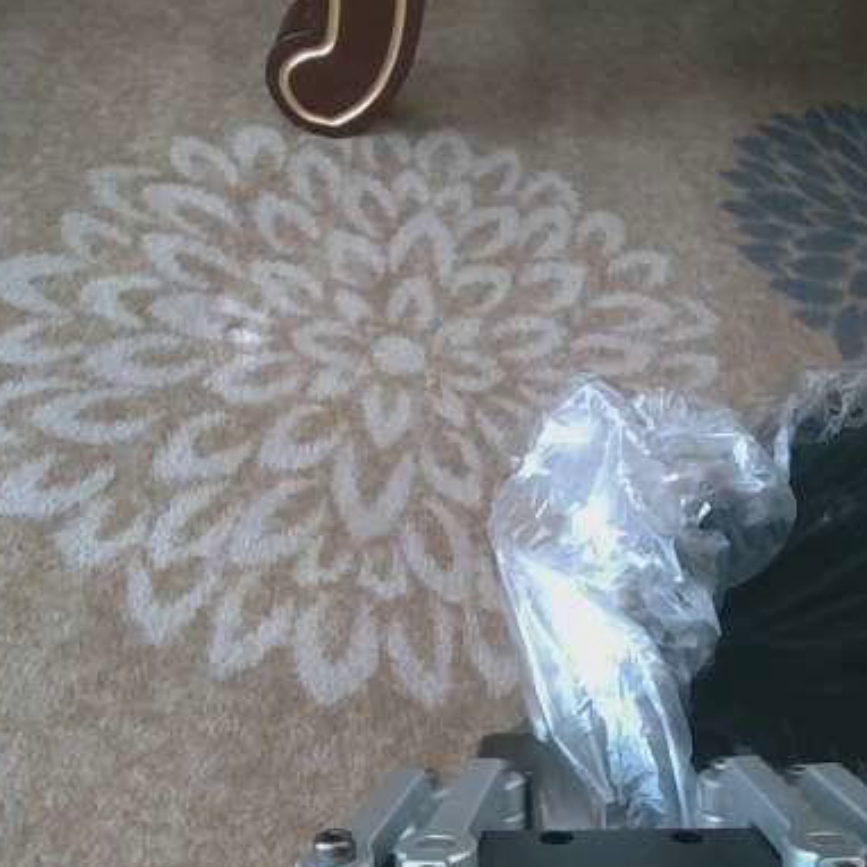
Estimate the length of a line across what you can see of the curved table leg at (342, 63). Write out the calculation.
True span ≈ 9.7 cm
Endpoints: (266, 63), (409, 63)
Span in pixels = 409 − 266 = 143 px
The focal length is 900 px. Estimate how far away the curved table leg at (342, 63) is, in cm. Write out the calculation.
Depth = focal length × true span / span in pixels = 900 × 9.7 / 143 = 61.0 cm
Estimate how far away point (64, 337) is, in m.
0.488
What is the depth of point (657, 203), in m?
0.681
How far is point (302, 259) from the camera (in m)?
0.561
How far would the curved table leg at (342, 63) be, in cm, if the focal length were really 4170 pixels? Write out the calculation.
Depth = focal length × true span / span in pixels = 4170 × 9.7 / 143 = 282.9 cm
